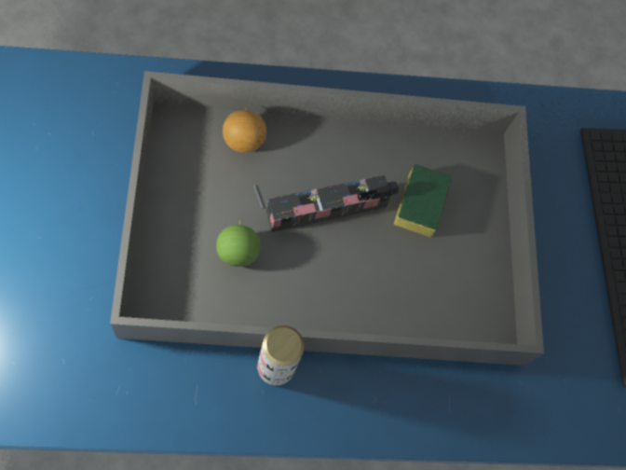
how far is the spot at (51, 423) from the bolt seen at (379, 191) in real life 0.57 m
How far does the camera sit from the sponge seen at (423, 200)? 1.24 m
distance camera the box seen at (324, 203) 1.20 m
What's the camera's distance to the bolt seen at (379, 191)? 1.20 m
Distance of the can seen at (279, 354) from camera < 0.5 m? nope
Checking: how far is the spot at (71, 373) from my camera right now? 1.11 m
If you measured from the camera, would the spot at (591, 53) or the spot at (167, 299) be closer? the spot at (167, 299)
